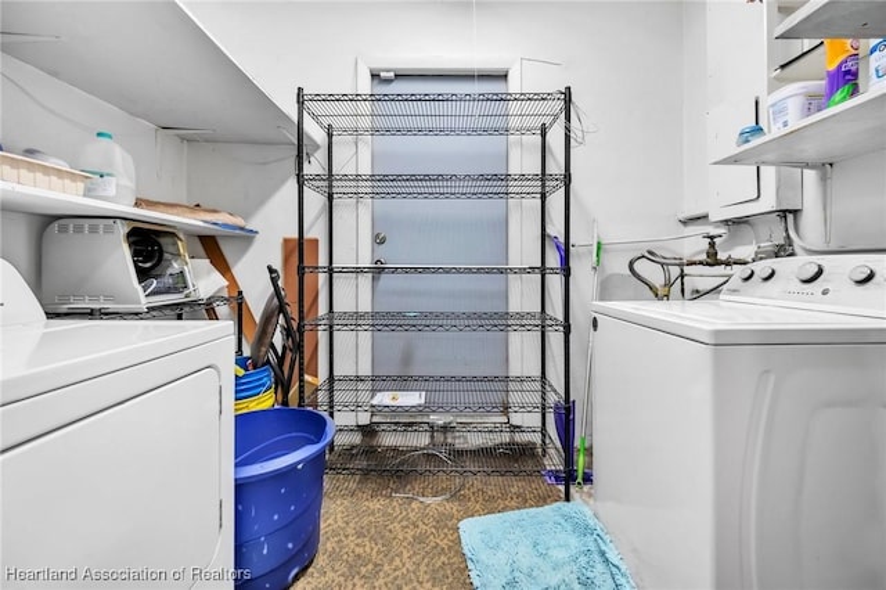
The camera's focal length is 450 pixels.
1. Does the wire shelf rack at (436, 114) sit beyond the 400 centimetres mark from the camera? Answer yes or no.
No
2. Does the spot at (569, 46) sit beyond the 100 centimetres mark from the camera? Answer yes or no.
Yes
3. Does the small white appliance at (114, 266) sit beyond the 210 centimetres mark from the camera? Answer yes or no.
No
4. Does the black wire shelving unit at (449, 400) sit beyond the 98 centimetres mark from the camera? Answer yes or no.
Yes
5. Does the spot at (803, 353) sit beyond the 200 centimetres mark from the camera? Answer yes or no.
No
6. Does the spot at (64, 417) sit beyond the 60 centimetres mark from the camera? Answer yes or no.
Yes
